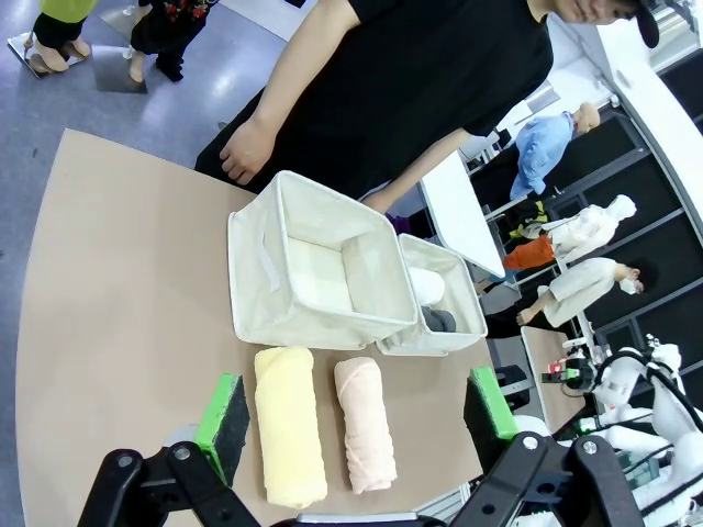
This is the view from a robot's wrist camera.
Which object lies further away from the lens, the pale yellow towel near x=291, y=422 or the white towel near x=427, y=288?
The white towel

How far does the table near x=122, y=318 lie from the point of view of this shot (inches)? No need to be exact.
17in

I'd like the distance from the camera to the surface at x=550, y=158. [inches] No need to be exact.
86in

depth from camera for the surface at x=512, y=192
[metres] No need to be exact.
2.48m

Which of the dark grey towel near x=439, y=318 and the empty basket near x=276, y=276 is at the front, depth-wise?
The empty basket

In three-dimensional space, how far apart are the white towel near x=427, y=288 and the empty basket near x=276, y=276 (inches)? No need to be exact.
18in

